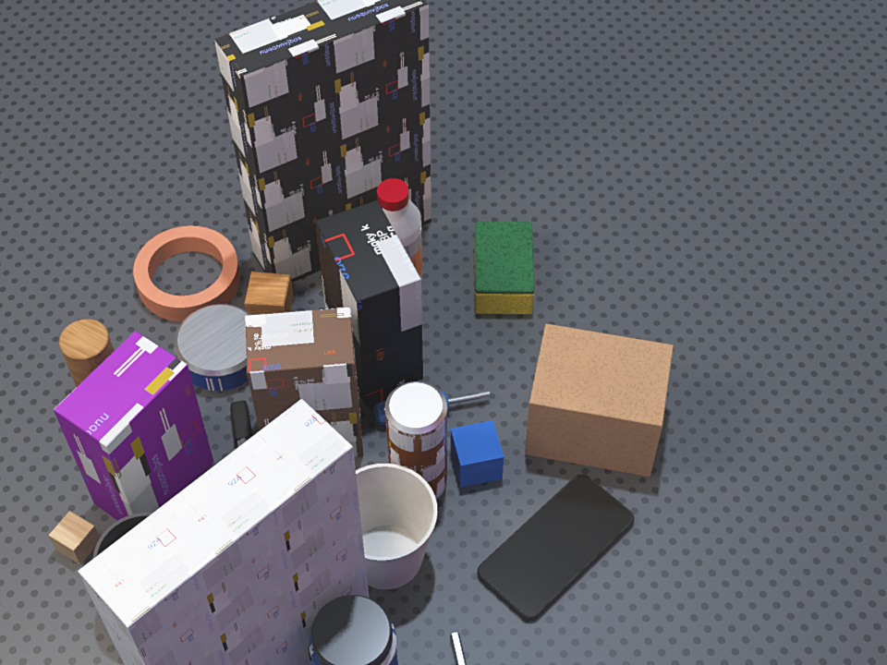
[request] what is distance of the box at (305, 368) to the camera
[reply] 1.18 metres
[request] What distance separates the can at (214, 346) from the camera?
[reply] 1.34 metres
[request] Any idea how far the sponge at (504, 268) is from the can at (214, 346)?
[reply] 0.29 metres
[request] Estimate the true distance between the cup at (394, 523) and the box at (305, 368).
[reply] 0.18 metres
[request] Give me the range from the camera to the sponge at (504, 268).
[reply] 1.39 metres
